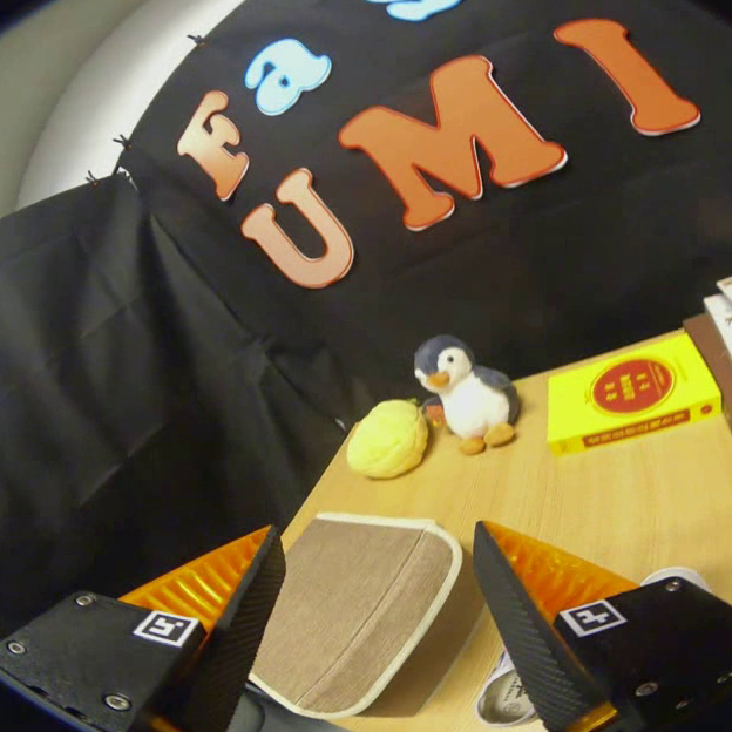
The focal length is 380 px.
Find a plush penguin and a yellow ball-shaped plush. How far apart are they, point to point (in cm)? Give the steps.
Plush penguin: at (476, 397), depth ~ 61.7 cm
Yellow ball-shaped plush: at (387, 444), depth ~ 67.8 cm
Difference in the image plane ~ 17.6 cm
Depth difference = 67.8 - 61.7 = 6.1 cm
Distance = sqrt(difference in the image plane**2 + depth difference**2) = sqrt(17.6**2 + 6.1**2) = 18.6 cm
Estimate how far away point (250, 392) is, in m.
1.157
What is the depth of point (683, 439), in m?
0.379
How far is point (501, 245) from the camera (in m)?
0.677
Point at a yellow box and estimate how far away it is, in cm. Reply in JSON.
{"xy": [643, 391], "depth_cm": 46.1}
